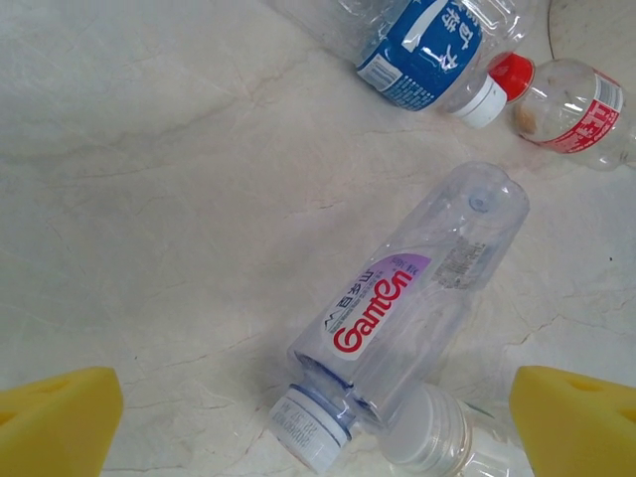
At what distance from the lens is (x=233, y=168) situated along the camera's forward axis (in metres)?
0.20

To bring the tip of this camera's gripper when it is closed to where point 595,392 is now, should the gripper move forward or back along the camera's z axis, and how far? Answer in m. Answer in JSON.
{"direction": "back", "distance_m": 0.018}

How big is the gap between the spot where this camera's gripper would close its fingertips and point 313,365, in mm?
65

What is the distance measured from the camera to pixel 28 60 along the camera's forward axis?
168mm

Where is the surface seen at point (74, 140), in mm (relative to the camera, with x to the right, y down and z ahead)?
(-104, -43, 169)

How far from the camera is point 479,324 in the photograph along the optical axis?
255 mm

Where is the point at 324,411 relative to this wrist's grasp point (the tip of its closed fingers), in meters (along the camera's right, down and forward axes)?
(0.004, 0.032, 0.058)

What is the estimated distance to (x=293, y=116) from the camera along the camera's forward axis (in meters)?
0.22

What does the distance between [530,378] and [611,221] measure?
0.36m

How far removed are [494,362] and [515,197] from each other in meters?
0.11

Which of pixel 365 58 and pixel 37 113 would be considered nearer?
pixel 37 113

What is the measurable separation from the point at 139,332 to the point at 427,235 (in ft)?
0.45

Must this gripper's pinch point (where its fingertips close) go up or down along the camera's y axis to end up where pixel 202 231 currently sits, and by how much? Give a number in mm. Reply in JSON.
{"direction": "up", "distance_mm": 39}

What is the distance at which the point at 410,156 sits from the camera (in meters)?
0.26

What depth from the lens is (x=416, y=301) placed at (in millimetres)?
171

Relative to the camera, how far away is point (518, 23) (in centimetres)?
25.1

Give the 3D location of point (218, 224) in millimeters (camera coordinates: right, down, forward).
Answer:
(-46, -8, 191)

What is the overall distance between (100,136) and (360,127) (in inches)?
5.72

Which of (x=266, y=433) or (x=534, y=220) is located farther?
(x=534, y=220)

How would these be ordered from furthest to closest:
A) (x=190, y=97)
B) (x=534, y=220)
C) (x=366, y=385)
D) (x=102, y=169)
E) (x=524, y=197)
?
1. (x=534, y=220)
2. (x=524, y=197)
3. (x=190, y=97)
4. (x=102, y=169)
5. (x=366, y=385)

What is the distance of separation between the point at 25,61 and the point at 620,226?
46.2 cm

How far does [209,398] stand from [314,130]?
0.15 meters

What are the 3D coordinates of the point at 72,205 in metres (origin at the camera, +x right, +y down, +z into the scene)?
(-0.102, -0.015, 0.164)

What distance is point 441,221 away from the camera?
193 millimetres

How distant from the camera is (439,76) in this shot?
0.22 m

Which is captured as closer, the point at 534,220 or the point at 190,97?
the point at 190,97

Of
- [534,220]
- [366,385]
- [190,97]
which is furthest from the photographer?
[534,220]
